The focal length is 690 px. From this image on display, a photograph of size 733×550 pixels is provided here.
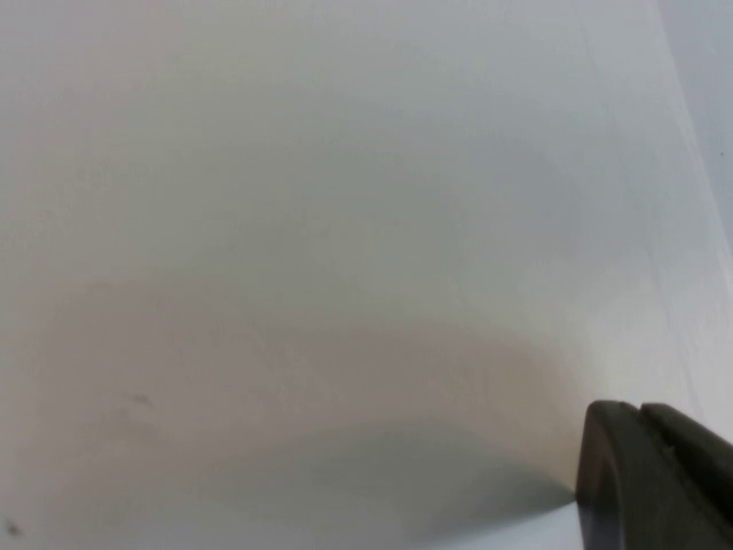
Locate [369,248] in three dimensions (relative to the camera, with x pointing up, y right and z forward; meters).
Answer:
(0.008, 0.002, 0.151)

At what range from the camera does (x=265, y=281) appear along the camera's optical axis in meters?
0.143

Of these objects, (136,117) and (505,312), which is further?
(505,312)

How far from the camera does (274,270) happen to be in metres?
0.143

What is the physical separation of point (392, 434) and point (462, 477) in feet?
0.063

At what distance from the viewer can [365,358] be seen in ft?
0.486

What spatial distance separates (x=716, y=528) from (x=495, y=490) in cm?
8.3

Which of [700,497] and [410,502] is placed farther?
[410,502]

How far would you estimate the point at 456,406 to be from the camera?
0.509 feet

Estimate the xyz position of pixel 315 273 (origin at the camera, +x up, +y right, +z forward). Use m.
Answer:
(0.002, -0.010, 0.147)

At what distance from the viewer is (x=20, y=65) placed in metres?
0.118

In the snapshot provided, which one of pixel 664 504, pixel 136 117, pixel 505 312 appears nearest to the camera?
pixel 664 504

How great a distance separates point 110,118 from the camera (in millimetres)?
122

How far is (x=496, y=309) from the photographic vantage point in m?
0.163

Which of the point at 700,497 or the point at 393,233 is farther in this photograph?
the point at 393,233

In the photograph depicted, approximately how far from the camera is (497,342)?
0.161m

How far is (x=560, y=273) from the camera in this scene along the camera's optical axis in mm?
170

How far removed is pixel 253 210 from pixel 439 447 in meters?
0.065

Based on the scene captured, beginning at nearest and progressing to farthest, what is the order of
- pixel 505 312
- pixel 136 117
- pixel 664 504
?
pixel 664 504 < pixel 136 117 < pixel 505 312

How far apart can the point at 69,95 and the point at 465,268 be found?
3.52 inches

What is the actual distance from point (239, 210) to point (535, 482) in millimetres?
91

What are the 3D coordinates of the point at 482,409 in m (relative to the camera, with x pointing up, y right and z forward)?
(-0.029, 0.027, 0.157)
